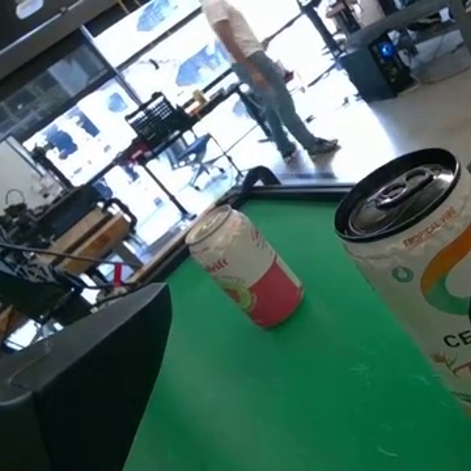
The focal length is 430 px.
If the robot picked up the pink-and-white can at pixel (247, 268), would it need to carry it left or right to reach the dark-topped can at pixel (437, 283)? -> right
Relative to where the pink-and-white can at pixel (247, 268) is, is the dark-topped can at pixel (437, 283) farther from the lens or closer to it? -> closer
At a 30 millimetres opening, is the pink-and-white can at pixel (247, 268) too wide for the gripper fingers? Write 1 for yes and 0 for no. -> 1
